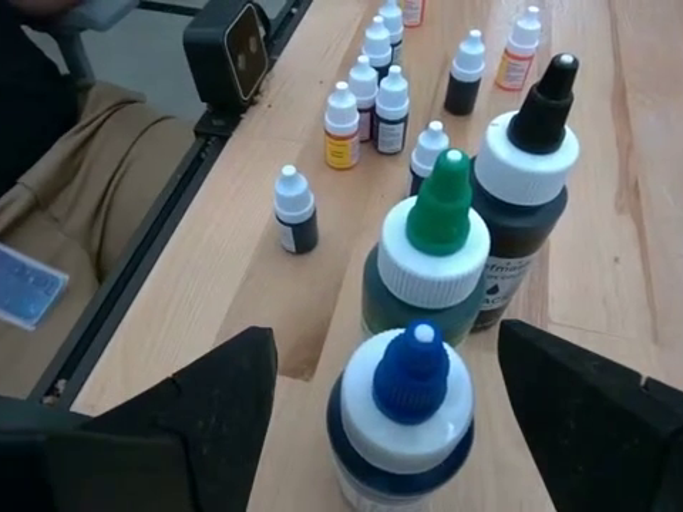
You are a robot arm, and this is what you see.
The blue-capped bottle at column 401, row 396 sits 9cm from the camera.
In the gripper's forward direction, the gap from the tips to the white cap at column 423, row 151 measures 12cm.
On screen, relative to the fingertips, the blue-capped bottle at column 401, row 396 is lower.
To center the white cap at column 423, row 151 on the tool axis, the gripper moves 3cm right and 3cm up.
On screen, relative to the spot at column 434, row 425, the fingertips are higher.
